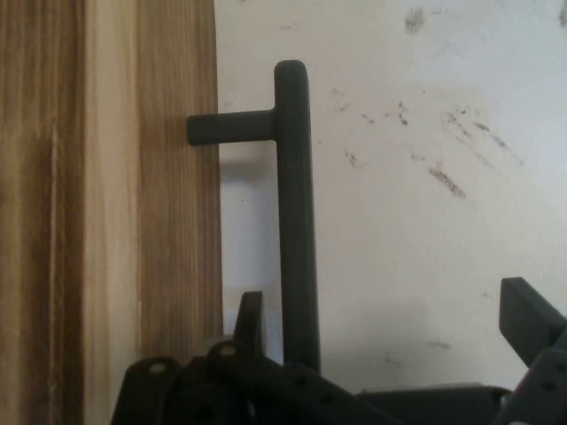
Query: Is the surface at (469, 163) set back farther from the camera than the surface at (295, 129)? (yes/no)
Result: Yes
Query: distance from camera to the surface at (508, 110), in millimetres? A rough figure will do. Write numbers in words.
Result: Two hundred eighty-seven millimetres
Query: Which one is less deep in the scene, the surface at (273, 308) or the surface at (185, 168)?
Result: The surface at (185, 168)
